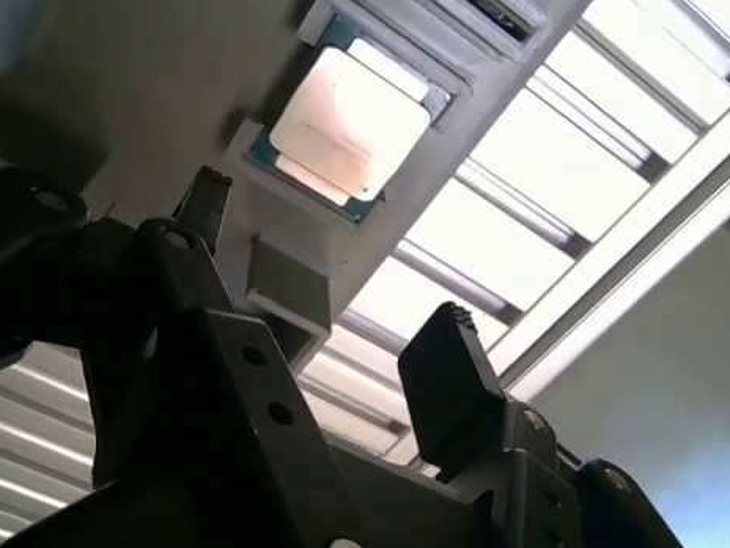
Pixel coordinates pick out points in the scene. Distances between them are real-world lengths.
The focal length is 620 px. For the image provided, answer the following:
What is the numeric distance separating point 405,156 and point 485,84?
36 mm

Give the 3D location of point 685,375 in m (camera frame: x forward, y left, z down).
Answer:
(0.604, -0.298, 0.095)

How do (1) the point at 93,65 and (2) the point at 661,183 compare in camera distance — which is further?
(2) the point at 661,183

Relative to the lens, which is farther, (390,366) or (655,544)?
(390,366)

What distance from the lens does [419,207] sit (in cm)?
23.5

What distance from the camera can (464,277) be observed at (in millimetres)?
262

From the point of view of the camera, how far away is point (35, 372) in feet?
0.875

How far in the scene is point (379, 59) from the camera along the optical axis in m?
0.195

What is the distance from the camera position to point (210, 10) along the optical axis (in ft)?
0.633

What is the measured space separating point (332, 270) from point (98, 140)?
0.098m

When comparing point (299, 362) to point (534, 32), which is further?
point (299, 362)

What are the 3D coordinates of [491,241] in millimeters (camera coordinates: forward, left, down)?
(255, -50, -13)

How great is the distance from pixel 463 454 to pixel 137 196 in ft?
0.509

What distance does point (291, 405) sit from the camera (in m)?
0.079

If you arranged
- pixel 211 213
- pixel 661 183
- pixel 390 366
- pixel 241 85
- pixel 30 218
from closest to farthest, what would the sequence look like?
pixel 30 218
pixel 211 213
pixel 241 85
pixel 661 183
pixel 390 366

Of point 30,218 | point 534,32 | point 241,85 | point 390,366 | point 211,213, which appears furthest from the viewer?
point 390,366

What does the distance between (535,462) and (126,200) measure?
17.5 centimetres

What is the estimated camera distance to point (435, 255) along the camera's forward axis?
25.5 centimetres

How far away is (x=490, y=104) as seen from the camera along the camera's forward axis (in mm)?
216

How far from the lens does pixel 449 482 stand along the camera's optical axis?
0.382 feet

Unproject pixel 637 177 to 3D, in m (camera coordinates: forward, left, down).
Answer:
(0.246, -0.103, -0.037)

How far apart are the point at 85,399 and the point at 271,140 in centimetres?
16.1
